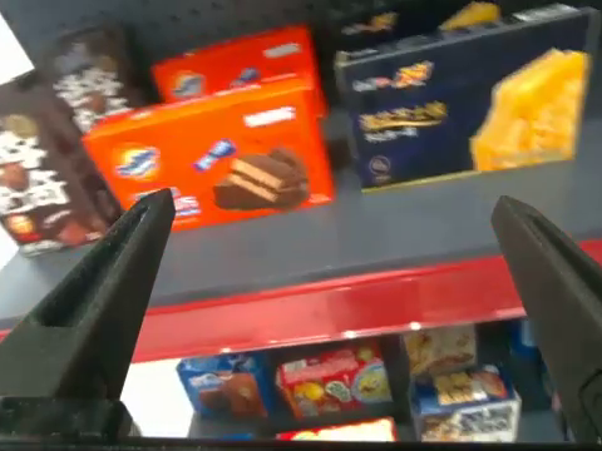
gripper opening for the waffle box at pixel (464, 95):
4 inches
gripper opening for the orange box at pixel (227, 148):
4 inches
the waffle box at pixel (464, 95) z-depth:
11 inches
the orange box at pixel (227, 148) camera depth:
12 inches
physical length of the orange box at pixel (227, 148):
7 inches
